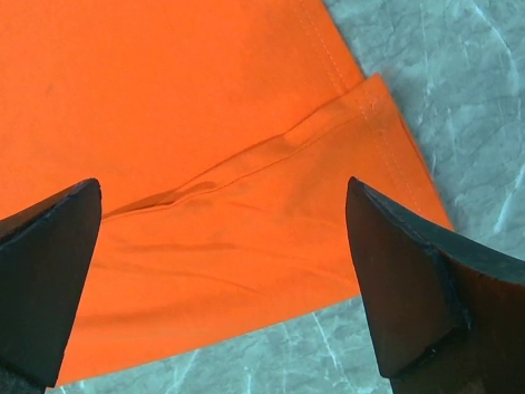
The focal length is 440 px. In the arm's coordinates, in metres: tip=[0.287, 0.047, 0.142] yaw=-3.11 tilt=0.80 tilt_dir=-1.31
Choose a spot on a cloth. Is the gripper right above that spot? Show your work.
Cloth: pixel (134, 36)
Spot straight below the gripper: (276, 147)
Error right in the picture: about -0.096 m
Error up in the picture: about 0.071 m
Picture right, in the arm's axes = (cos(yaw), sin(yaw)) = (cos(-3.11), sin(-3.11)) = (-1.000, -0.032)
Picture up, in the arm's axes = (-sin(yaw), cos(yaw)) = (0.032, -1.000)
Move = error right * picture right + error up * picture up = -0.096 * (-1.000, -0.032) + 0.071 * (0.032, -1.000) = (0.098, -0.068) m
Target = tip + move = (0.287, 0.047) + (0.098, -0.068) = (0.385, -0.021) m
Length of the move = sqrt(0.098^2 + (-0.068)^2) = 0.119 m
Lined up (within 0.02 m)? 0.119 >= 0.02, so no
